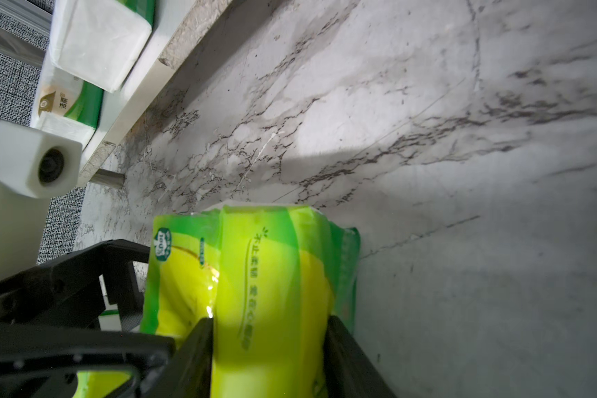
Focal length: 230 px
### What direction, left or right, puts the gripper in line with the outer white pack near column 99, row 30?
It's left for the outer white pack near column 99, row 30.

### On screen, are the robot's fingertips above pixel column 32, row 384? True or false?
True.

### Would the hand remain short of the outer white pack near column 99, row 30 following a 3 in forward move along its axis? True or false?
True.

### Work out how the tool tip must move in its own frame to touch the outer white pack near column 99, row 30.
Go 5.3 in to the left, 4.7 in up and 6.1 in forward.

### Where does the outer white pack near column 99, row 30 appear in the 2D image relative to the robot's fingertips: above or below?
The outer white pack near column 99, row 30 appears above the robot's fingertips in the 2D image.

